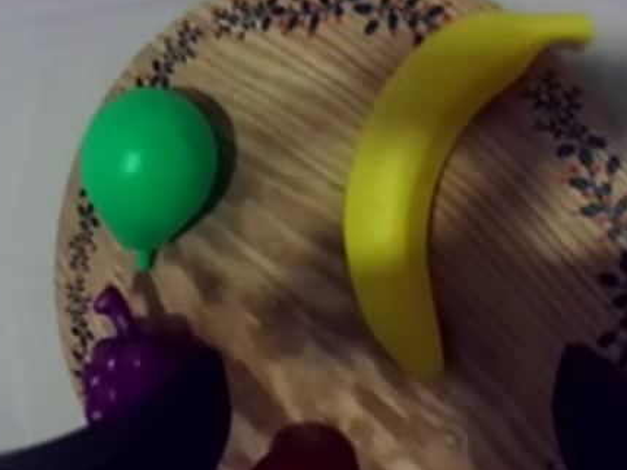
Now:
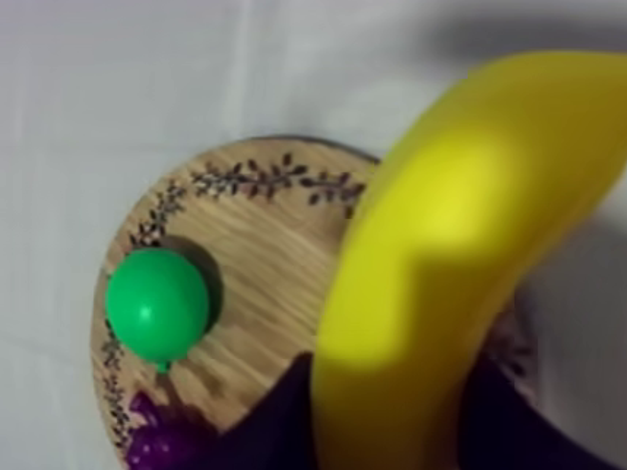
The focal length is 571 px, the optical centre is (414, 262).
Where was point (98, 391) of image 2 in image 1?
[59, 302]
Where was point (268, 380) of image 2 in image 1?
[282, 271]
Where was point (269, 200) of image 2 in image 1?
[311, 33]
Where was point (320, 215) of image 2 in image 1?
[378, 46]
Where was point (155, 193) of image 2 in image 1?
[163, 39]
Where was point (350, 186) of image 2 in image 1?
[420, 8]
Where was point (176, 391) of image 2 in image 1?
[158, 297]
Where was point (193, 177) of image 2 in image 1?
[215, 15]
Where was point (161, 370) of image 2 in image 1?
[142, 267]
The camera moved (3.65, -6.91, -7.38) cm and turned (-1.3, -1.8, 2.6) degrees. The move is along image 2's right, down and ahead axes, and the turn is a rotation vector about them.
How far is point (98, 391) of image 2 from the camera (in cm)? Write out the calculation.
Same point in image 1: (59, 302)
Lens distortion: too large to triangulate
Estimated depth ≈ 36.1 cm
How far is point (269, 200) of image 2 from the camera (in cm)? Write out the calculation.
Same point in image 1: (311, 33)
Lens distortion: too large to triangulate
Estimated depth ≈ 30.2 cm
